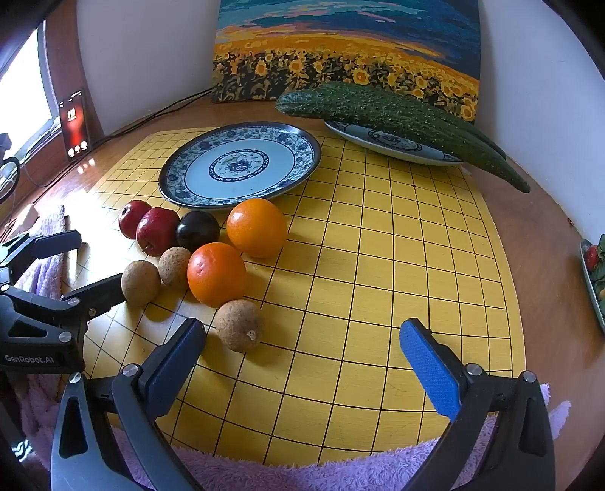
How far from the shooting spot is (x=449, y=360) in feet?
0.219

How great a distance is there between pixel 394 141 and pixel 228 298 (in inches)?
9.43

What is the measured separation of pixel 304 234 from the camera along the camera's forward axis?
0.152 metres

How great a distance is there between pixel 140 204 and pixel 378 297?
17.1 cm

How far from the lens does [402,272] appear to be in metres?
0.134

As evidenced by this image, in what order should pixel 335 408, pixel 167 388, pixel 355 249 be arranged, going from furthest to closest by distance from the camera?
1. pixel 355 249
2. pixel 335 408
3. pixel 167 388

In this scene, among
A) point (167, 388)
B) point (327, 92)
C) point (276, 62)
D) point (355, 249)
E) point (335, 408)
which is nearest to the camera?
point (167, 388)

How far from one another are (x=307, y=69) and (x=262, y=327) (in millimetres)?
398

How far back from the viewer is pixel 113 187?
0.196 m

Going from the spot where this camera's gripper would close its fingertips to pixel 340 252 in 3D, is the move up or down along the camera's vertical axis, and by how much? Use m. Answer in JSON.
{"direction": "up", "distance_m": 0.037}

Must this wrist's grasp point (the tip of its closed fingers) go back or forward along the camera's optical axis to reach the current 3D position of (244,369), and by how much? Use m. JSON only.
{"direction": "back", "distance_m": 0.029}

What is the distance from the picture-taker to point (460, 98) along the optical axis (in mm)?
265

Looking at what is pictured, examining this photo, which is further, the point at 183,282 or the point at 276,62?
the point at 276,62

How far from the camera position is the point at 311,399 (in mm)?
93

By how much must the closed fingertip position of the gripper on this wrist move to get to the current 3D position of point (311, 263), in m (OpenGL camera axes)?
(0.004, 0.031, -0.009)

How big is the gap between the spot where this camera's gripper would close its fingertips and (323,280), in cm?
2.4

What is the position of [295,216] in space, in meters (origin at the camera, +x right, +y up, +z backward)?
(-0.005, 0.026, -0.162)

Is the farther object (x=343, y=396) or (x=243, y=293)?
(x=243, y=293)

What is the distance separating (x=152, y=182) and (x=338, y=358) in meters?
0.229

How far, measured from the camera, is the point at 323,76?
0.304 m

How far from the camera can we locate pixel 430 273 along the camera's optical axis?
0.440 ft

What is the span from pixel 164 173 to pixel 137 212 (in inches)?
2.56

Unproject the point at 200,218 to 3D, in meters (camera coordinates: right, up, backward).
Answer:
(-0.061, 0.020, -0.127)

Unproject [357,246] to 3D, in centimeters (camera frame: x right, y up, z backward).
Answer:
(3.5, 0.4, -14.6)

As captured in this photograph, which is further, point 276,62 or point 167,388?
point 276,62

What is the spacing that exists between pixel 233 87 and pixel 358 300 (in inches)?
16.67

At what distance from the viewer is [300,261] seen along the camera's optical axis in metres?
0.139
